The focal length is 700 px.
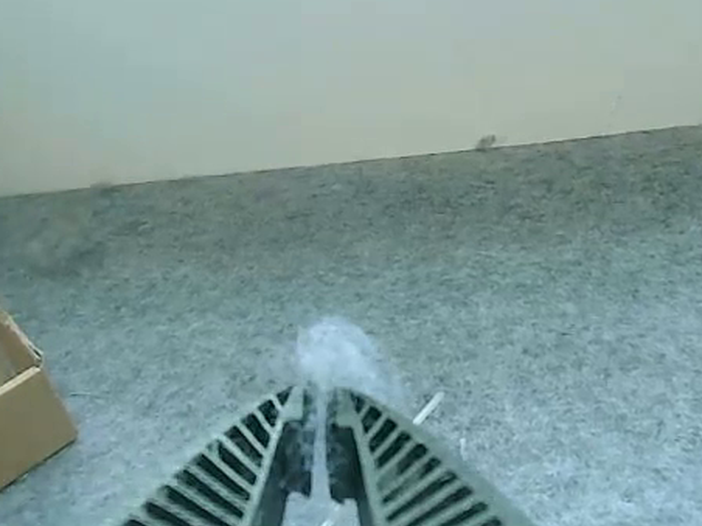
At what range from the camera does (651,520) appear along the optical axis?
8.78 inches

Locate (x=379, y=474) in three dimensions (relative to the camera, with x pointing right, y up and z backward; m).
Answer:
(0.004, -0.032, -0.105)

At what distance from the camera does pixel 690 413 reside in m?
0.26

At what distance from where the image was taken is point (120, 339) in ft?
1.16

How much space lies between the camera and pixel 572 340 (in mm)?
296

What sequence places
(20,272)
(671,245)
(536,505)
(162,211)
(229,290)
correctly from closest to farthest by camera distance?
(536,505)
(671,245)
(229,290)
(20,272)
(162,211)

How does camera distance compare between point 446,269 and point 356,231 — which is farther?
point 356,231

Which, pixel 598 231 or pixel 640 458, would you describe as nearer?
pixel 640 458

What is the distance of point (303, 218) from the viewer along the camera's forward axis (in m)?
0.42

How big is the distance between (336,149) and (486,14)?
0.13m

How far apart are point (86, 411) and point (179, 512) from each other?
0.24 metres

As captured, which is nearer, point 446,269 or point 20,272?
point 446,269

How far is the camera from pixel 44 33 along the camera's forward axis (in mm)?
445

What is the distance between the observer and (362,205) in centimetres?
41.9

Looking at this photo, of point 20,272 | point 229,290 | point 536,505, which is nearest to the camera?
point 536,505

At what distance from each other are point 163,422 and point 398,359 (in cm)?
10.3

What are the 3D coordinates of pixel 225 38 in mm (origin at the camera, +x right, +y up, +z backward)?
(-77, 139, -434)

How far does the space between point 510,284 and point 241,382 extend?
0.13 metres

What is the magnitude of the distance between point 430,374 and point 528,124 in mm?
216

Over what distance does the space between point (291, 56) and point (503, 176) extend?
0.494 feet

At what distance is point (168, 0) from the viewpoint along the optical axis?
42.4 cm

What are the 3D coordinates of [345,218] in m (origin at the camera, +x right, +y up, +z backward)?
(-0.003, 0.026, -0.410)

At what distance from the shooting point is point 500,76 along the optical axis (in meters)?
0.43
